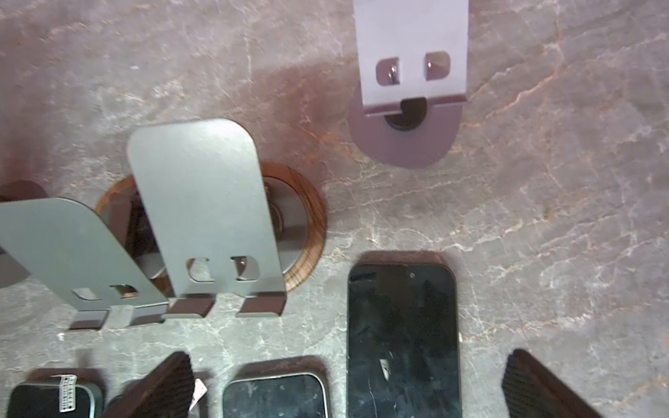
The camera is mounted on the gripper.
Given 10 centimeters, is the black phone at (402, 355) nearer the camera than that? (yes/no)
No.
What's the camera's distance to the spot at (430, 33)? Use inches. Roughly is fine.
7
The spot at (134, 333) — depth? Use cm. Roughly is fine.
25
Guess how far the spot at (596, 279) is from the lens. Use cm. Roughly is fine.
21
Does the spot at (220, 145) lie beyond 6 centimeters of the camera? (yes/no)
Yes.
